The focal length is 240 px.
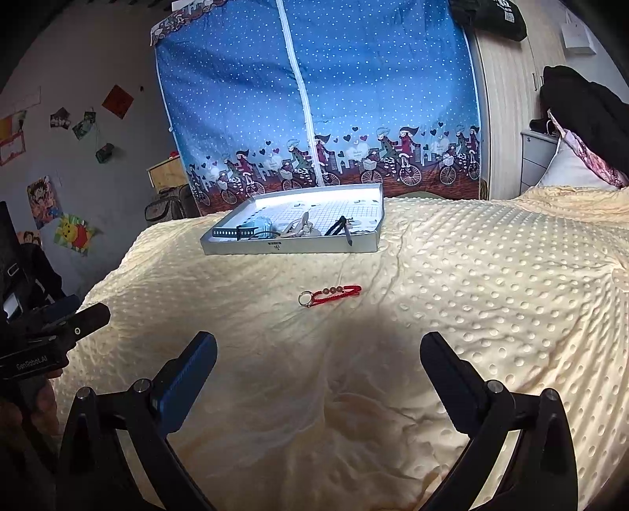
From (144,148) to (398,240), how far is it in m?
2.743

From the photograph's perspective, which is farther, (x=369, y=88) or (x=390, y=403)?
(x=369, y=88)

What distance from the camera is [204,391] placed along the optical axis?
19.8 centimetres

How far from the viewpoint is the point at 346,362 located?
213 mm

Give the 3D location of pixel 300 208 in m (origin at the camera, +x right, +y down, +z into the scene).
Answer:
(-0.036, -0.135, 0.559)

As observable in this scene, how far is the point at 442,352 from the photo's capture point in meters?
0.082

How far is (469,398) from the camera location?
0.191 feet

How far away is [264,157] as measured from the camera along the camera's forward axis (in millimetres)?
1008

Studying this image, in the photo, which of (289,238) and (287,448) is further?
(289,238)

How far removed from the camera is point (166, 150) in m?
2.158

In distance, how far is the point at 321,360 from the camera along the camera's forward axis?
0.222 meters

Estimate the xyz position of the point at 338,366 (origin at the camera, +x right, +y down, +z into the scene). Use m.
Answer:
(0.021, 0.094, 0.211)

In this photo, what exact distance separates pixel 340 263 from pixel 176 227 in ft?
1.820

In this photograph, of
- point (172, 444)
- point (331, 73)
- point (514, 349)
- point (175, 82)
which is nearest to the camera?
point (172, 444)

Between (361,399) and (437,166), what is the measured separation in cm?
103.2

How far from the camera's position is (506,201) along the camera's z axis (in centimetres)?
52.1

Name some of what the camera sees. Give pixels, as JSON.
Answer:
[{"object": "red braided cord keychain", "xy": [332, 295]}]

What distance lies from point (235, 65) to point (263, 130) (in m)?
0.376
